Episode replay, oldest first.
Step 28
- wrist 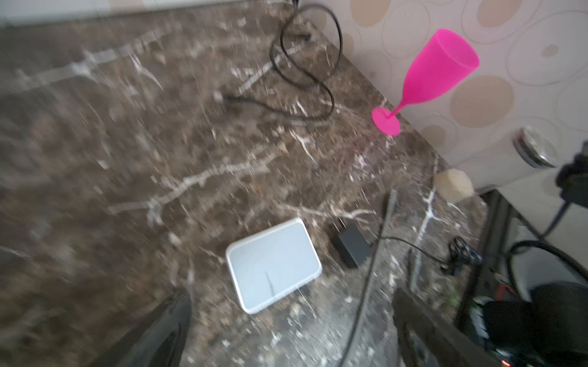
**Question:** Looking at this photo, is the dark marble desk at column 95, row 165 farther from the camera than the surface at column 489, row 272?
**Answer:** No.

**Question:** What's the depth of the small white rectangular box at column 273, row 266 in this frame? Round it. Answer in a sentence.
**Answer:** The distance between the lens and the small white rectangular box at column 273, row 266 is 24 cm.

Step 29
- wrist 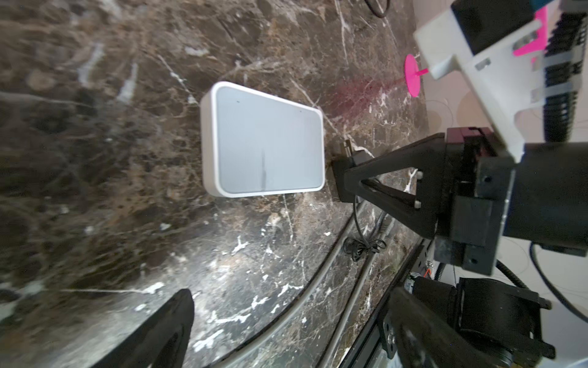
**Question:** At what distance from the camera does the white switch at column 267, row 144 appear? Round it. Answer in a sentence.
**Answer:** From the lens, the white switch at column 267, row 144 is about 15 cm away.

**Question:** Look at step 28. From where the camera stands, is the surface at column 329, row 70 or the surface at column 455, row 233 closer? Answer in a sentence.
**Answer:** Between the surface at column 329, row 70 and the surface at column 455, row 233, the one that comes first in depth is the surface at column 455, row 233.

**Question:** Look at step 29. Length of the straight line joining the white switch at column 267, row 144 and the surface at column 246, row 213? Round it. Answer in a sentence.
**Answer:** From the white switch at column 267, row 144 to the surface at column 246, row 213 it is 5 cm.

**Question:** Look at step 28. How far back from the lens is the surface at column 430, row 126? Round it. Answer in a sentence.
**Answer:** The camera is separated from the surface at column 430, row 126 by 53 cm.

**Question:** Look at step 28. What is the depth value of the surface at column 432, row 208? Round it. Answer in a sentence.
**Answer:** The camera is separated from the surface at column 432, row 208 by 40 cm.

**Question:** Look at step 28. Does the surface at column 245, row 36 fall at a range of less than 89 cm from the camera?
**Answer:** Yes.

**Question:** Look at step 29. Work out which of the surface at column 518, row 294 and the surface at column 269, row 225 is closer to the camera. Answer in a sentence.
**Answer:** Comparing the surface at column 518, row 294 and the surface at column 269, row 225, the smaller distance from the camera belongs to the surface at column 269, row 225.

